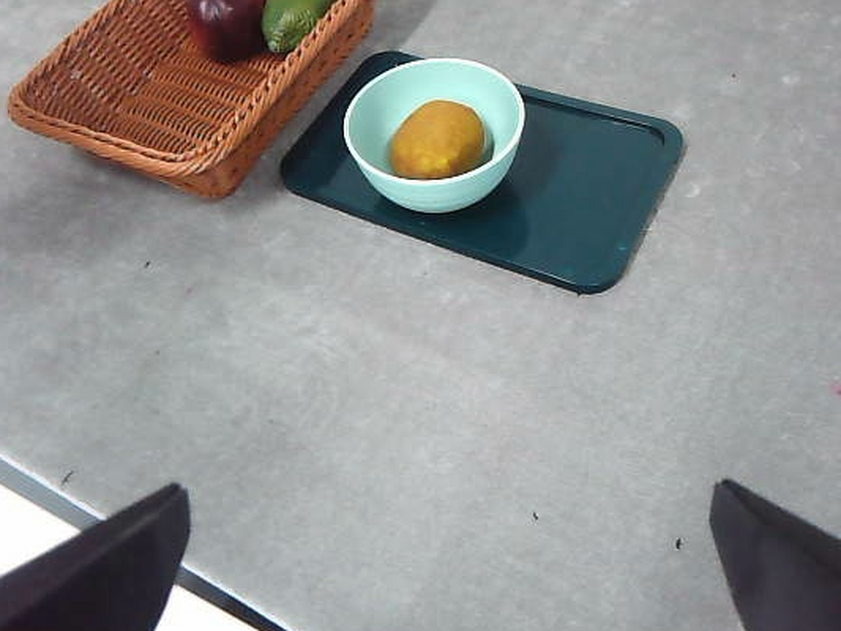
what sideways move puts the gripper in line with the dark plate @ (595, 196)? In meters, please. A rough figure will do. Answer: 0.10 to the right
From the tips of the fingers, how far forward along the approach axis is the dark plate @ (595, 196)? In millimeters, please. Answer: 391
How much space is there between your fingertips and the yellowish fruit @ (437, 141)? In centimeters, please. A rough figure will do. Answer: 39
